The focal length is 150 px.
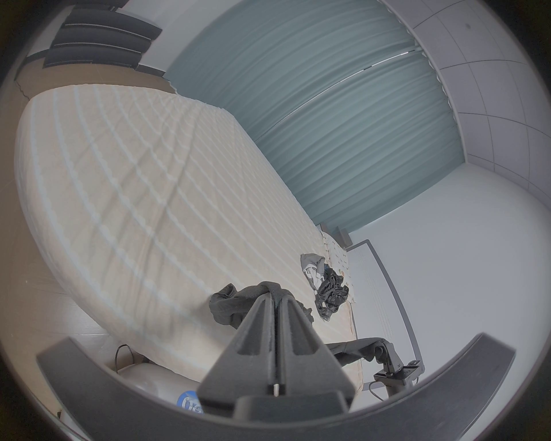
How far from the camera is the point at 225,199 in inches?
20.92

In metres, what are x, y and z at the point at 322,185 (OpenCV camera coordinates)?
(0.578, -0.416, 1.720)

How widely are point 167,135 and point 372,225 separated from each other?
220.8 cm

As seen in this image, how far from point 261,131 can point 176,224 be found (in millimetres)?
1545

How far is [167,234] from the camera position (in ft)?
0.94

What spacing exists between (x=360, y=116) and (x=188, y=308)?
196.8 centimetres

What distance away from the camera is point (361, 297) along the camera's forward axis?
1.16m

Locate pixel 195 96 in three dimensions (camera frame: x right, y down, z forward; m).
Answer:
(-0.964, -1.493, 1.351)

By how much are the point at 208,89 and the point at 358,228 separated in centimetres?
263.7

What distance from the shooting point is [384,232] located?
155.3 cm

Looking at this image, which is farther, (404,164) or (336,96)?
(404,164)

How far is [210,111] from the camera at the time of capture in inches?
32.10

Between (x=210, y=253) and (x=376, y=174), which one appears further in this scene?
(x=376, y=174)

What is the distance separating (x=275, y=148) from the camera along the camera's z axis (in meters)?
1.58

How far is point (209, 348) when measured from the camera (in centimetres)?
22.9

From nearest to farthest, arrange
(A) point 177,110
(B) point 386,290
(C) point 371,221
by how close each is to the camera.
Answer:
(A) point 177,110 → (B) point 386,290 → (C) point 371,221

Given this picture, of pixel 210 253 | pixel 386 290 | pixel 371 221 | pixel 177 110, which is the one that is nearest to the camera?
pixel 210 253

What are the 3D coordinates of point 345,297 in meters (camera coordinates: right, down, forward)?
(0.439, 0.479, 0.809)

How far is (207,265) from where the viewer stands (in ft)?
1.11

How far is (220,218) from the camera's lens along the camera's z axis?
18.13 inches

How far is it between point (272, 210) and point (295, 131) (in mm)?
1120

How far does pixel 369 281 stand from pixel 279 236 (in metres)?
1.14
